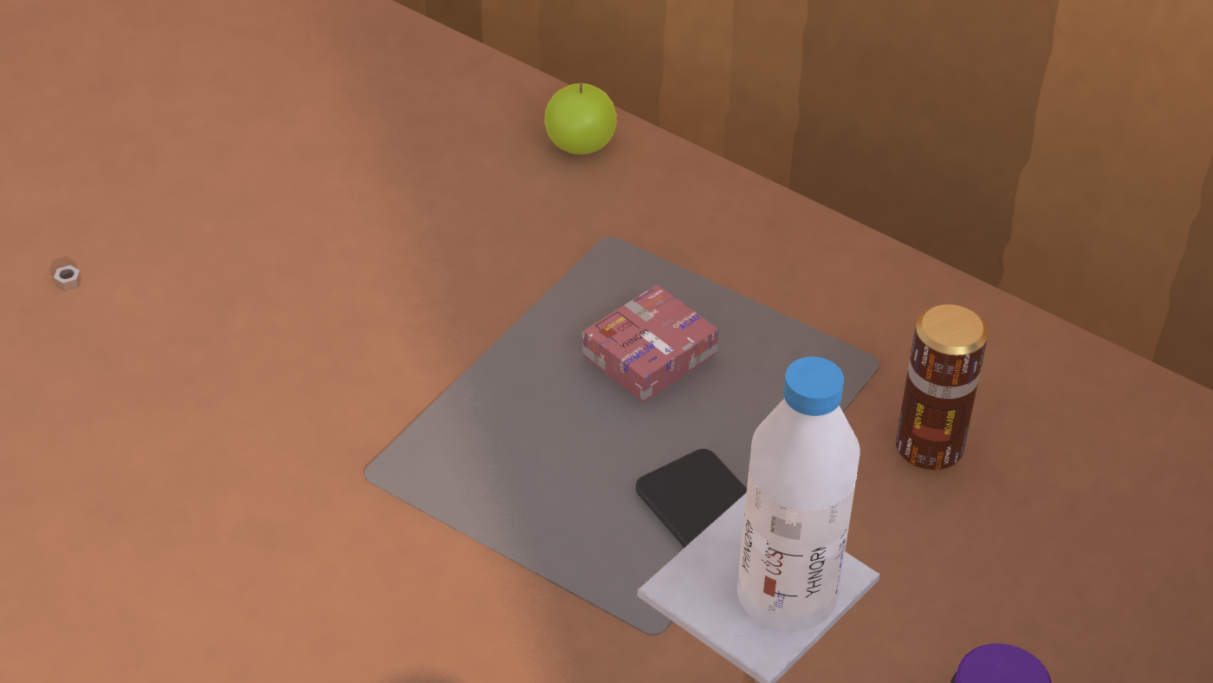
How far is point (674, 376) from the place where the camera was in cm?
160.1

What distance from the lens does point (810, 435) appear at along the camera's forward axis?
1.03 metres

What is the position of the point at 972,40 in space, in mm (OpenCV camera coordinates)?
(326, -268, 1778)

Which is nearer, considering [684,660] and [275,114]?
[684,660]

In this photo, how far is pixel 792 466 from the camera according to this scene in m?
1.04

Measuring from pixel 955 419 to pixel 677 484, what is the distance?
214 mm

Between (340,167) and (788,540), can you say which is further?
(340,167)

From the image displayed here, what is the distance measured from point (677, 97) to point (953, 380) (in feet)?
2.22

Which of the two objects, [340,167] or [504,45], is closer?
[340,167]

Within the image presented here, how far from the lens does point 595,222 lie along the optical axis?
174.7 centimetres

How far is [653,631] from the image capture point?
142.8 cm

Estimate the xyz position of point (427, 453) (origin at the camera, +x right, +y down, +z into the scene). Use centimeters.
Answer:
(-13.9, 8.7, 154.7)

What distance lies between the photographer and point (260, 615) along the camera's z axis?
4.708ft

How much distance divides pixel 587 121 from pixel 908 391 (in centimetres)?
42.9

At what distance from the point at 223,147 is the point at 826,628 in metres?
0.90

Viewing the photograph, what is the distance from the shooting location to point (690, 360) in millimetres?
1604

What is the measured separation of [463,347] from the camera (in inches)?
64.33

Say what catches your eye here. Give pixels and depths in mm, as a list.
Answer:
- nut (68, 274): 1682 mm
- box (650, 342): 1597 mm
